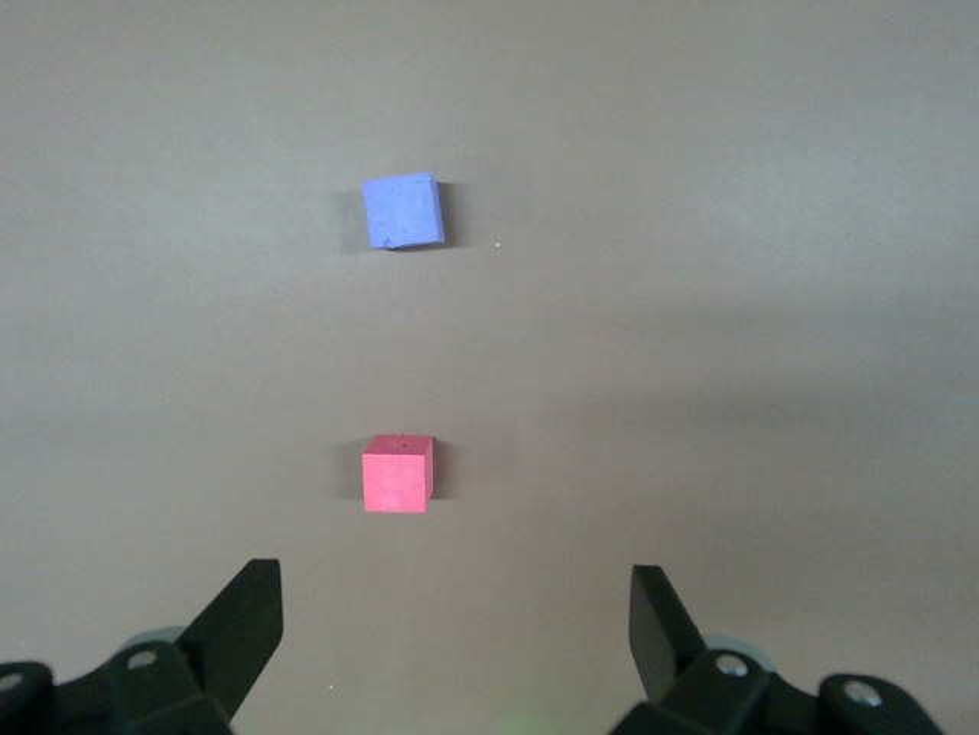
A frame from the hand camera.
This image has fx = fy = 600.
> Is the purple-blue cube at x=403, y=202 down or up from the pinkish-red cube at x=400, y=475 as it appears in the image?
up
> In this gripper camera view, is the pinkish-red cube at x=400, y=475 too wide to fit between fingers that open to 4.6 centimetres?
yes
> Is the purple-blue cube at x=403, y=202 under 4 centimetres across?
no
